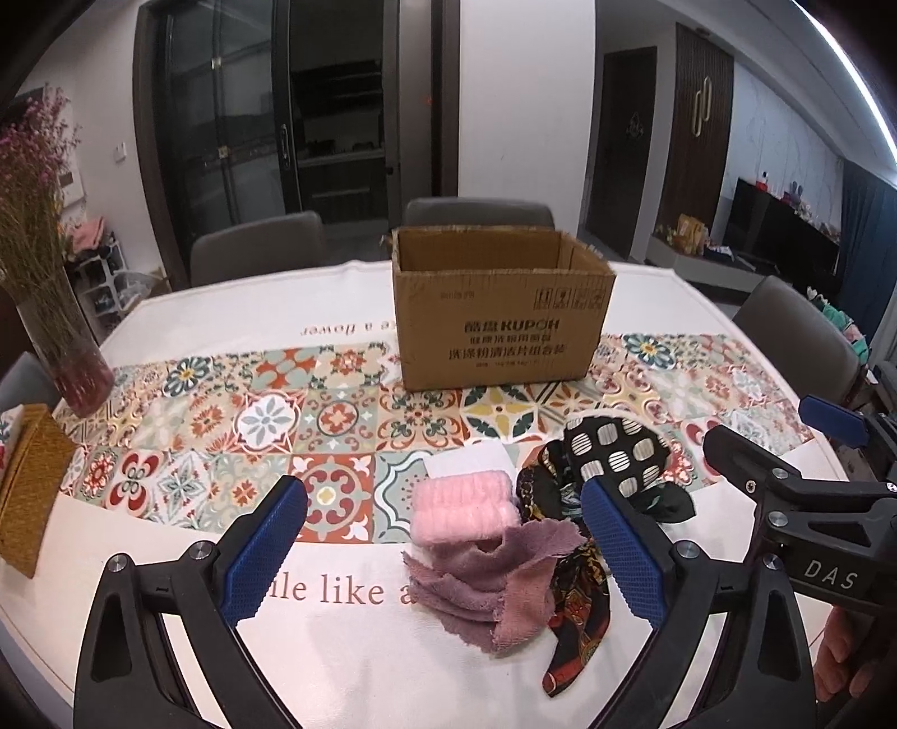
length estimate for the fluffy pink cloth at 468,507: 7.4 centimeters
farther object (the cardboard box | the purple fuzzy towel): the cardboard box
